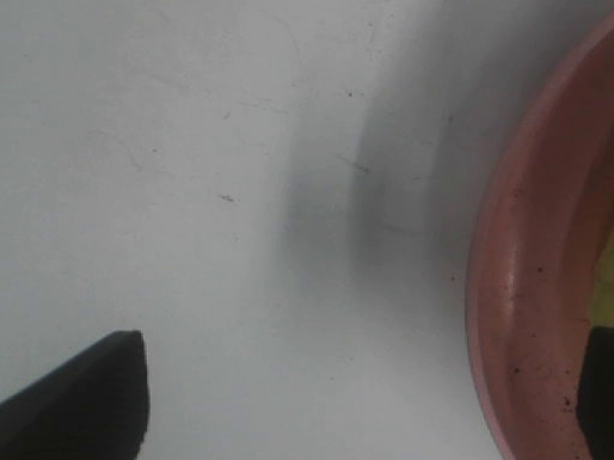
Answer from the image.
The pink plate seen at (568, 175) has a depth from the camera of 18.6 cm.
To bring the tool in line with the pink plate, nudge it right.
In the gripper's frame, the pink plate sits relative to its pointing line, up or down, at 1.8 cm up.
